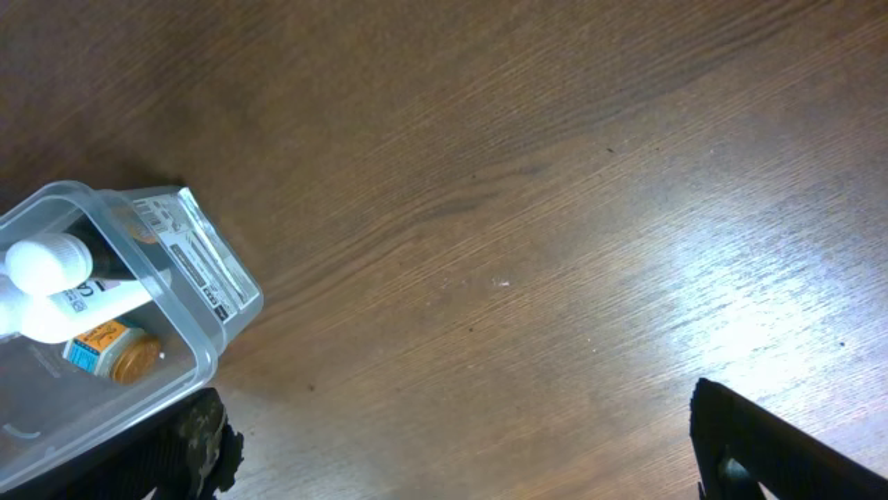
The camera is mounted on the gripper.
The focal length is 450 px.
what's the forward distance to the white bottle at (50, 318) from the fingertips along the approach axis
13.7 cm
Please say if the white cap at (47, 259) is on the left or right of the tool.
Left
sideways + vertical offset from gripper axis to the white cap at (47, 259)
Left: 19.7 cm and down: 2.6 cm
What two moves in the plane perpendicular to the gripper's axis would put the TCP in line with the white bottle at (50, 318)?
Left: 21.9 cm and down: 6.8 cm
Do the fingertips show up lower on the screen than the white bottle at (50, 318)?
Yes
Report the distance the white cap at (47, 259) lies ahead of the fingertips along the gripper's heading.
12.7 cm
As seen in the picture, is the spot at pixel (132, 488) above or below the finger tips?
Below
